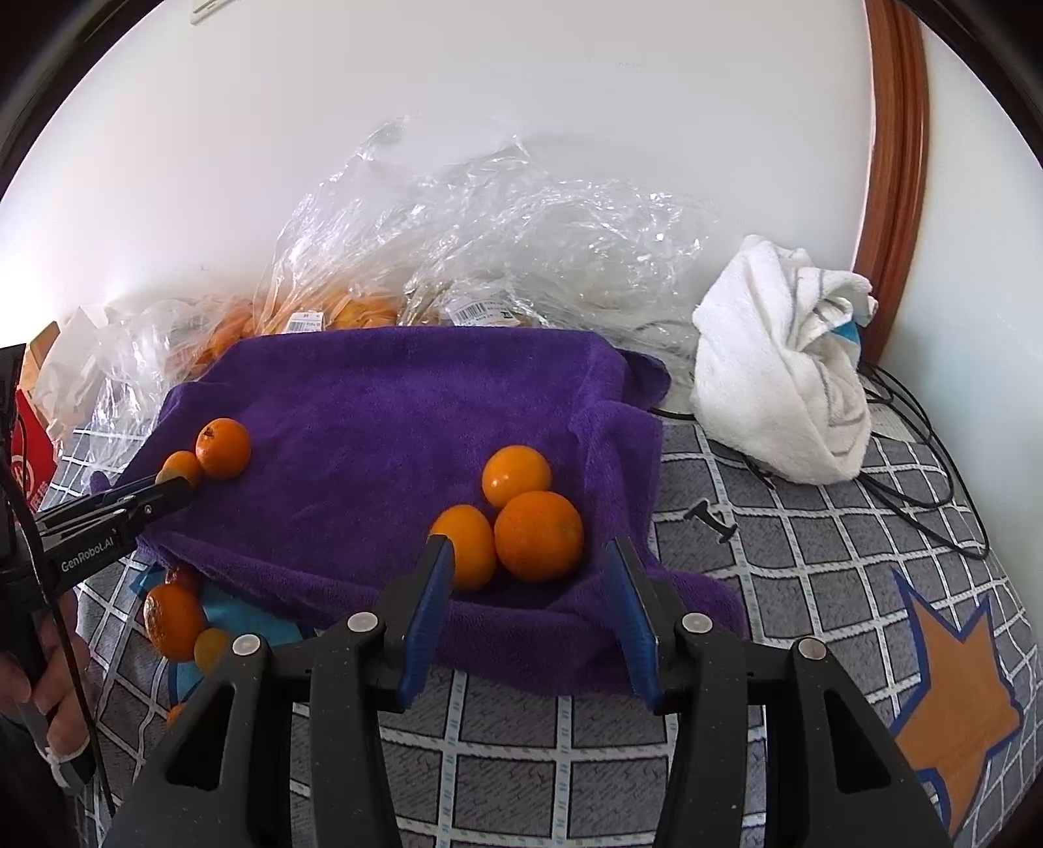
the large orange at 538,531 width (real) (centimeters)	3.7
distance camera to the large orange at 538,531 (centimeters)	15.9
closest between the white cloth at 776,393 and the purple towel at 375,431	white cloth
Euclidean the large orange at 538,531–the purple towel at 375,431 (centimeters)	14.6
